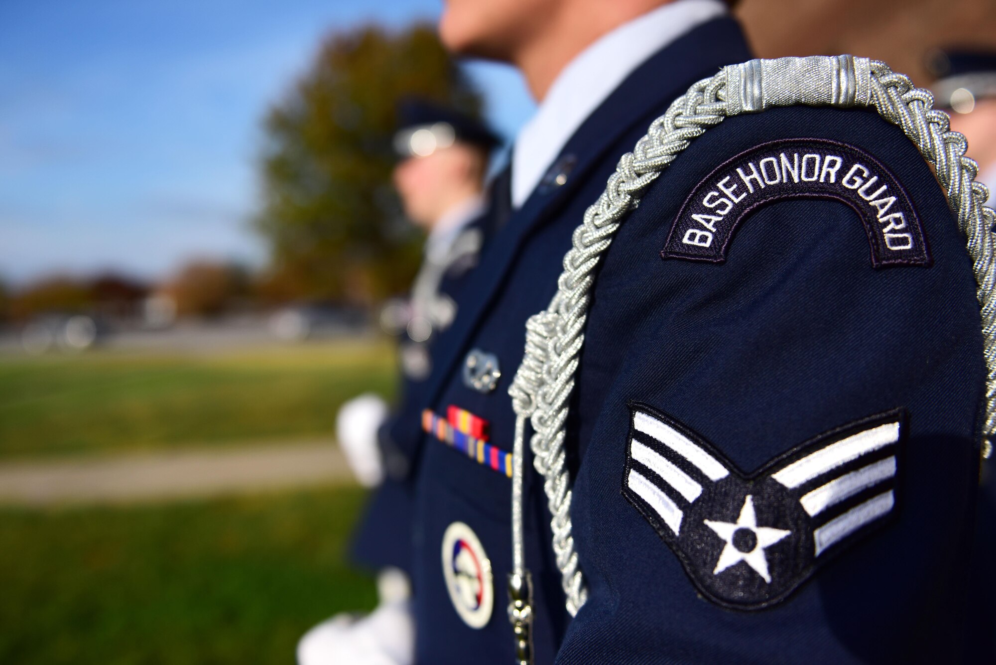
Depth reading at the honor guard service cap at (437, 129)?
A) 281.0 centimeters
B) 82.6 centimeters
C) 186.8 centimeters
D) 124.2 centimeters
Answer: A)
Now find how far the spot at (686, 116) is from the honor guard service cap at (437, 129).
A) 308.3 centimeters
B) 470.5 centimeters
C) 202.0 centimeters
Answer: C)
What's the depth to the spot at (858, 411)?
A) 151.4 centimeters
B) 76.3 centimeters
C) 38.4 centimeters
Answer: B)
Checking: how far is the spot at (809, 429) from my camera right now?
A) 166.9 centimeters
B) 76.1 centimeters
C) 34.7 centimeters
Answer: B)
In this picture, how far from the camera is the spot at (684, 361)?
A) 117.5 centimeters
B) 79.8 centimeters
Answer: B)
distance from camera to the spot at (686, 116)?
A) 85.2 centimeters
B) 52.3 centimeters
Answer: A)
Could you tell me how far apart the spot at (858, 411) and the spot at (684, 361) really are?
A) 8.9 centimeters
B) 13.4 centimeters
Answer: B)
